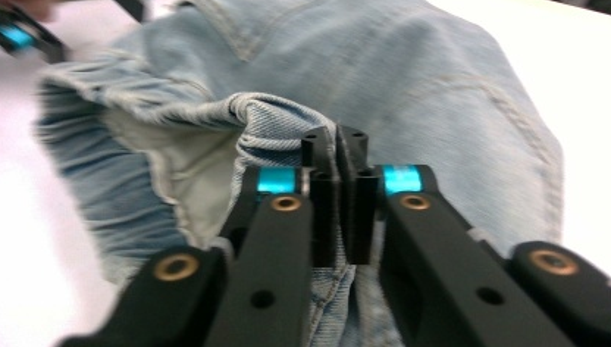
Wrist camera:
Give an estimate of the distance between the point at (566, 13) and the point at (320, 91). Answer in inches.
approx. 11.9 inches
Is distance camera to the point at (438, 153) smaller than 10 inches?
yes
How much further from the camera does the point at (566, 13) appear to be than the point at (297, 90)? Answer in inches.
approx. 5.0 inches
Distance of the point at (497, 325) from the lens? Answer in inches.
approx. 1.8 inches
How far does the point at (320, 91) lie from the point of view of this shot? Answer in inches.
approx. 7.2 inches
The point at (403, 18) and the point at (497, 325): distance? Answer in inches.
approx. 6.6 inches
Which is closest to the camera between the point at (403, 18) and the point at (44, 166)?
the point at (403, 18)
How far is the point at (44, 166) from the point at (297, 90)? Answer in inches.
approx. 7.5 inches
